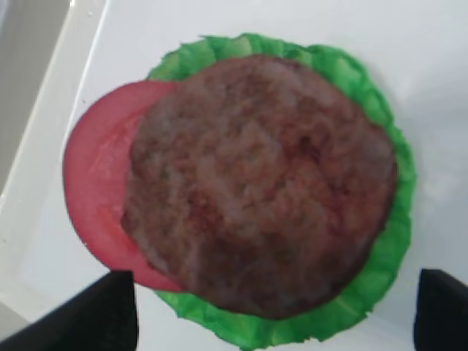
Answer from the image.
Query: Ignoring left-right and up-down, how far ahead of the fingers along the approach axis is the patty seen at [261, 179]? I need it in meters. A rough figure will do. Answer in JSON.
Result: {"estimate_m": 0.03}
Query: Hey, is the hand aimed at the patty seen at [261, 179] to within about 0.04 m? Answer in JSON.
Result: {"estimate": true}
